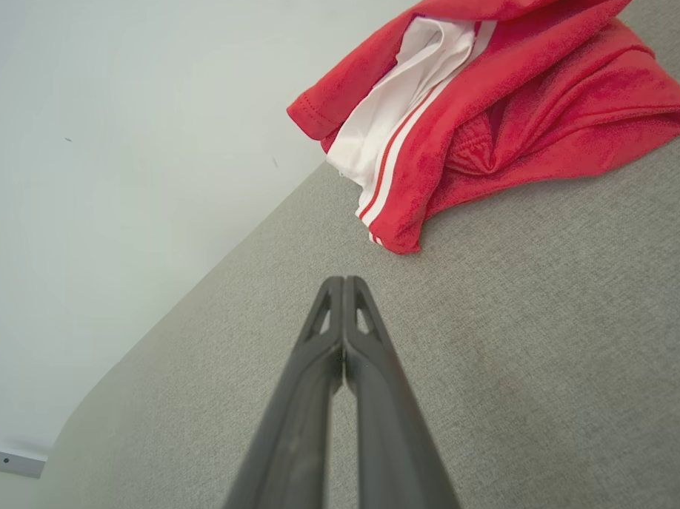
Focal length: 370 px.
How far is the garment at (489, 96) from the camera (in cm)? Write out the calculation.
Physical size ≈ 17.4 cm
Opposite edges: (337, 167), (631, 31)
Size in the image = √((631 − 337)² + (167 − 31)²) = 324 px
Distance from the camera = focal length × physical size / size in the image = 370 × 17.4 / 324 = 19.9 cm
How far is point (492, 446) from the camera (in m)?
0.155
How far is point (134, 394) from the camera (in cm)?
44.0
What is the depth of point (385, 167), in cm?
22.3
